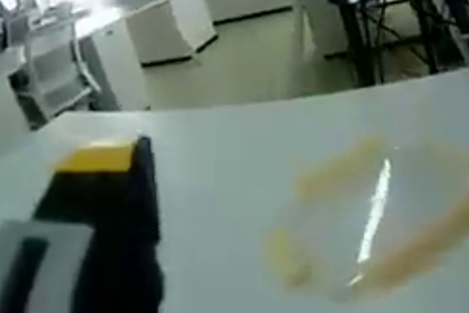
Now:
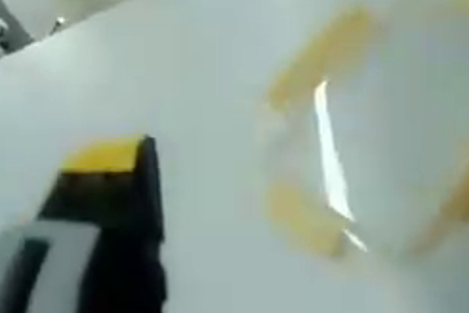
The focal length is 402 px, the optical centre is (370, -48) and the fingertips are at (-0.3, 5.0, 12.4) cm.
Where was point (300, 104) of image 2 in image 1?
[315, 195]
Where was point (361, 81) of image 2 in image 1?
[361, 190]
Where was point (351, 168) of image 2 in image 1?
[333, 239]
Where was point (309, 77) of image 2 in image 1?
[326, 182]
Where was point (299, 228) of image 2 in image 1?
[282, 270]
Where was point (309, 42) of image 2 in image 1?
[333, 161]
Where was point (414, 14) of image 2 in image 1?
[414, 157]
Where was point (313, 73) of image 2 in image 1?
[330, 180]
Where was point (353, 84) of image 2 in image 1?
[355, 191]
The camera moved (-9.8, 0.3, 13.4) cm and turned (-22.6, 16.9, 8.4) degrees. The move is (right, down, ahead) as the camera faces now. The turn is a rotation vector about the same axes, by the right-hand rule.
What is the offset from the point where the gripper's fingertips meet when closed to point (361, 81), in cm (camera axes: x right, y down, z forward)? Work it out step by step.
In image 1: (361, 190)
Lens distortion: too large to triangulate
Estimated depth ≈ 30.2 cm
Right of the camera ≈ -0.7 cm
Down from the camera ≈ 10.0 cm
From the fingertips = (right, down, depth) - fingertips = (-0.7, 10.0, 30.2) - (-0.3, 5.0, 12.4) = (-0.4, 5.0, 17.8) cm
If I closed now, would that point be between the fingertips? no
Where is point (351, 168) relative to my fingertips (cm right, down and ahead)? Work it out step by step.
In image 1: (333, 239)
Lens distortion: too large to triangulate
Estimated depth ≈ 24.1 cm
Right of the camera ≈ -1.2 cm
Down from the camera ≈ 14.5 cm
From the fingertips = (right, down, depth) - fingertips = (-1.2, 14.5, 24.1) - (-0.3, 5.0, 12.4) = (-0.9, 9.5, 11.7) cm
If I closed now, would that point be between the fingertips? no
